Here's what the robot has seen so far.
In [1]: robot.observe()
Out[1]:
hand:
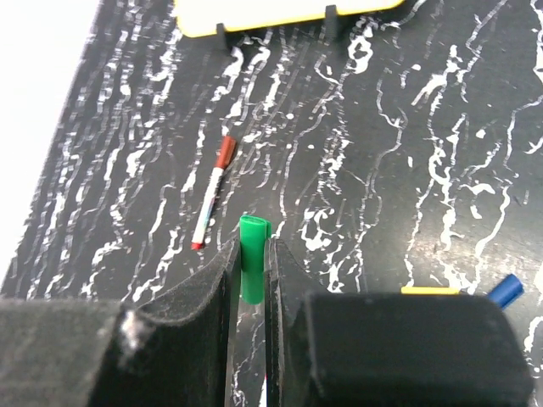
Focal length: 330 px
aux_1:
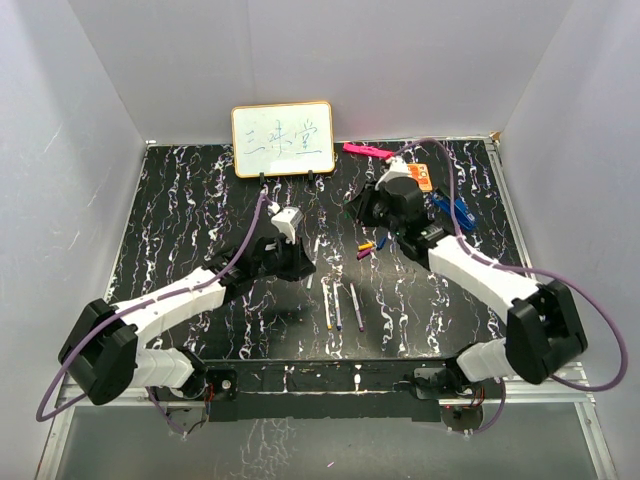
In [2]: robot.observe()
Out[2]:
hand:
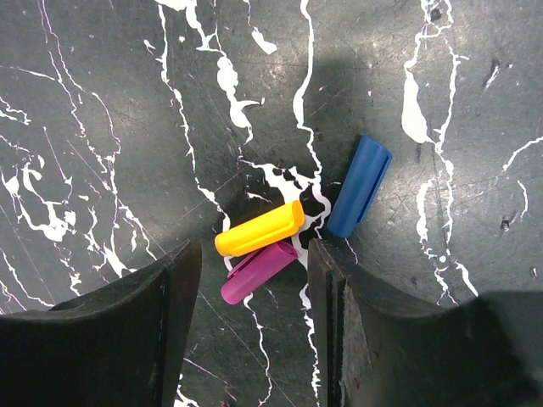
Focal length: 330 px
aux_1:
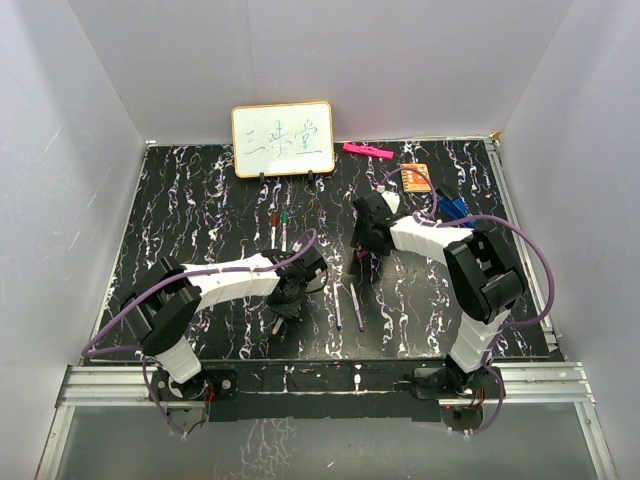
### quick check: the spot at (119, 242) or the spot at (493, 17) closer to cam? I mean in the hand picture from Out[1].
The spot at (493, 17).

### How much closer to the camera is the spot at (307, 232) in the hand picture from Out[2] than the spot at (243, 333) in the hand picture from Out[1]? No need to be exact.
197 mm.

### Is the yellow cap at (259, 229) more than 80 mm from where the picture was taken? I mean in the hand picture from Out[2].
Yes.

